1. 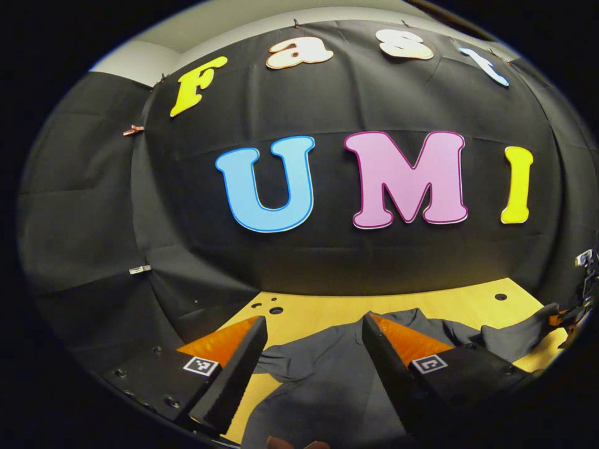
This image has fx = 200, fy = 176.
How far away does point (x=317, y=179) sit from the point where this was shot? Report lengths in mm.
553
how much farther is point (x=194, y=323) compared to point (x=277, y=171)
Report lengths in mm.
165
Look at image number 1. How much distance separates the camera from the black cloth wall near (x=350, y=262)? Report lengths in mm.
628
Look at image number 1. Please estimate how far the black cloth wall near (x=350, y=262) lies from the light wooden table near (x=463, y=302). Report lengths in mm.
447
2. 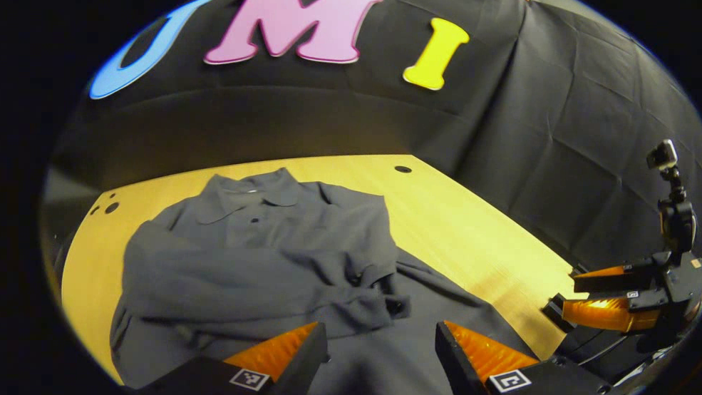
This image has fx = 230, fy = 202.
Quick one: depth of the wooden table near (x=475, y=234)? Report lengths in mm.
413
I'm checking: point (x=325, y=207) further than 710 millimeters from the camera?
No
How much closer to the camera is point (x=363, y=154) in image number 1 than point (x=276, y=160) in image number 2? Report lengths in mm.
145
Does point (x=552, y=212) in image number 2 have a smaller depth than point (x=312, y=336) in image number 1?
No
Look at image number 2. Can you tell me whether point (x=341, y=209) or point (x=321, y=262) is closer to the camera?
point (x=321, y=262)
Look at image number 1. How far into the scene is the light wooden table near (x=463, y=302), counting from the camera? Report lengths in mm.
455
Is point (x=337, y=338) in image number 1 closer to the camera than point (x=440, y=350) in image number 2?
No
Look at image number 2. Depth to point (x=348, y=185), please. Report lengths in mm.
534
